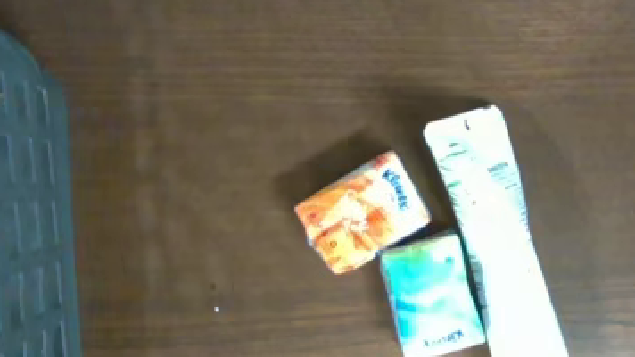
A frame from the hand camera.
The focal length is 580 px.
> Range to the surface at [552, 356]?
0.335 metres
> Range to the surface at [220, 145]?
0.409 metres
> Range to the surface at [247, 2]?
0.408 metres
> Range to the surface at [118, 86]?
0.418 metres
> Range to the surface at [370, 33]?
0.398 metres
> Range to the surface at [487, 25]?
0.388 metres
